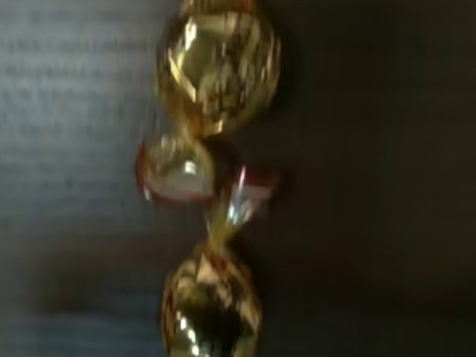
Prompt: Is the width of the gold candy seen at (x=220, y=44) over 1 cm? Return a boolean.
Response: True

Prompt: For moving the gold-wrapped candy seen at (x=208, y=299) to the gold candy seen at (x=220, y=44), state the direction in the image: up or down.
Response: Up

